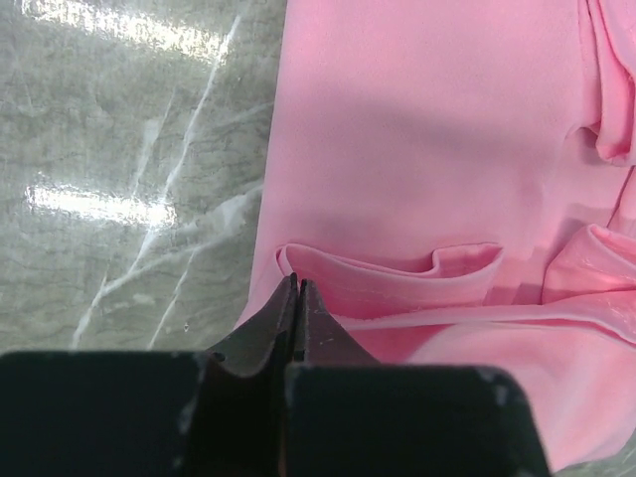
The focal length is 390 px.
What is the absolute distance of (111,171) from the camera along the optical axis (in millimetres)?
152

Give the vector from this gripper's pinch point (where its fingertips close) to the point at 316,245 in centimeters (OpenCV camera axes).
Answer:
(0.6, -1.5, 2.5)

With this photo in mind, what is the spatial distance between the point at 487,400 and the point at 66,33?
6.58 inches

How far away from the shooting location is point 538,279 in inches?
8.03

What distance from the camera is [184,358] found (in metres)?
0.034

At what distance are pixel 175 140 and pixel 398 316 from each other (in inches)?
4.71

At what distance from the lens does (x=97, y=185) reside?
153mm

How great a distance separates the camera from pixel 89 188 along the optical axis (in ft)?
0.500

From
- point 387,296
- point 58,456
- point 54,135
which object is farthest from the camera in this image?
point 387,296

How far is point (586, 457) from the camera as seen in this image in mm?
221

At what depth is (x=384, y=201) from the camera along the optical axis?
173 millimetres

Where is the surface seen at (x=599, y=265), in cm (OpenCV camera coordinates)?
(14.1, 1.2, 19.2)

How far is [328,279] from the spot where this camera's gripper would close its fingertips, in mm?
25

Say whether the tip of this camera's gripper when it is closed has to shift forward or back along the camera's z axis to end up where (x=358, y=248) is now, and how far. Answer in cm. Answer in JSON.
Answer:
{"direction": "forward", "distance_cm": 2.9}

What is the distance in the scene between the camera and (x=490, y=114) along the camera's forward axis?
0.167 m

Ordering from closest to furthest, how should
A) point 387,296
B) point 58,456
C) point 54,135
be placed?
point 58,456 < point 54,135 < point 387,296

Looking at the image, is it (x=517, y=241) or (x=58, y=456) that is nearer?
(x=58, y=456)

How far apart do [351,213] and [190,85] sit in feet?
0.271

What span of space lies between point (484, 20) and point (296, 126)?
8.6cm

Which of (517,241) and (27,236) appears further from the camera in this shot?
(517,241)

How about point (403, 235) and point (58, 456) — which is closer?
point (58, 456)

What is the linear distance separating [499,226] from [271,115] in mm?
118

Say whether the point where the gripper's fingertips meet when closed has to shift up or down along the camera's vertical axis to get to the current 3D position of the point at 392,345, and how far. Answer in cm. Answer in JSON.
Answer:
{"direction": "down", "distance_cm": 3.0}

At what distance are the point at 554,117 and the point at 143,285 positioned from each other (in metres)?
0.194

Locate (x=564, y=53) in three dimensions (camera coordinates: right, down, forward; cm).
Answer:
(10.2, -7.7, 15.9)

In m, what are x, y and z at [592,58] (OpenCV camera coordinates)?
(0.114, -0.076, 0.159)

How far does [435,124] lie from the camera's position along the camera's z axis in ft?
0.543
